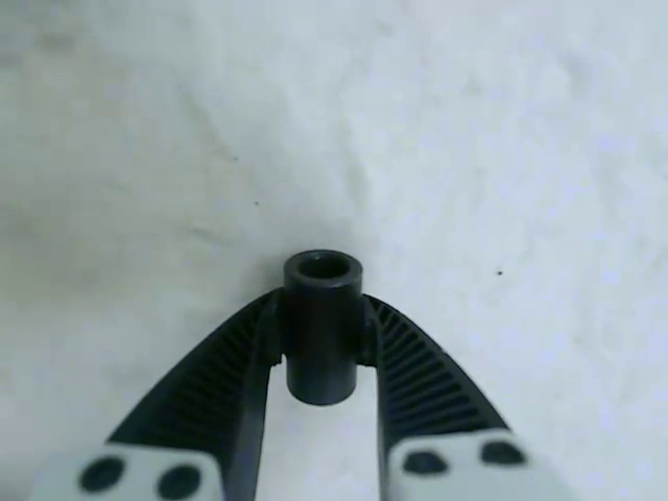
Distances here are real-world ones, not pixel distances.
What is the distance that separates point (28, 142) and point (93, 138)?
1.6cm

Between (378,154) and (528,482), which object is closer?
(528,482)

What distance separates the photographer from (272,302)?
12.0 centimetres

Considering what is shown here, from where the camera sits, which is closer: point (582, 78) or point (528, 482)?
point (528, 482)

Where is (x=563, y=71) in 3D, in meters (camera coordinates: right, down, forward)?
(0.054, -0.044, 0.115)

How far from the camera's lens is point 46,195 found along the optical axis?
4.73 inches

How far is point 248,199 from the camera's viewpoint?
0.12 meters

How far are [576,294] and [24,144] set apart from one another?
15.2 cm

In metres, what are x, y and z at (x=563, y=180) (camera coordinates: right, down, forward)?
(0.059, -0.019, 0.124)

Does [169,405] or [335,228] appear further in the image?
[335,228]

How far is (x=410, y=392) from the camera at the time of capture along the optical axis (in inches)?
3.67

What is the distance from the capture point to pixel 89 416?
13.9 cm

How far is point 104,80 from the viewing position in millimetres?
112

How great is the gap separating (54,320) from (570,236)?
0.14 metres

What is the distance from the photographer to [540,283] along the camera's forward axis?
0.438 feet

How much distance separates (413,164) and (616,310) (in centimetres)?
7.5

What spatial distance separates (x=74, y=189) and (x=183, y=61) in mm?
43

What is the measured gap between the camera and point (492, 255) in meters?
0.13

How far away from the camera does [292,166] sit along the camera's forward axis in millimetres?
120

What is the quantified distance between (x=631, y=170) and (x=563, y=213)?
0.02m

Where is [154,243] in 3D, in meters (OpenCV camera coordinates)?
(-0.049, -0.002, 0.124)
